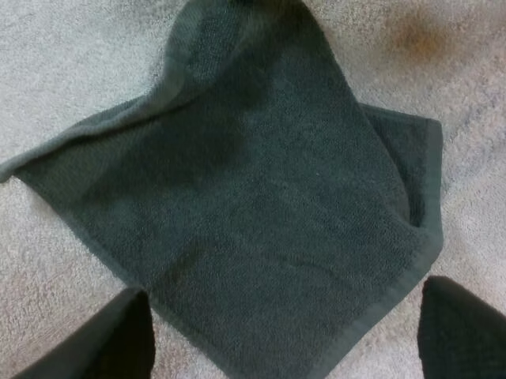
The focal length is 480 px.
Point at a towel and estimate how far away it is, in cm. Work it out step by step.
Position in the image: (267, 201)
Endpoints: (151, 91), (395, 304)
Span in pixels = √((395 − 151)² + (304 − 91)²) = 324 px
True span ≈ 23.7 cm
Distance = focal length × true span / span in pixels = 480 × 23.7 / 324 = 35.1 cm
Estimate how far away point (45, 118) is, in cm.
34.5
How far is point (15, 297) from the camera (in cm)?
31.6
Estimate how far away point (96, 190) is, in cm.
33.8
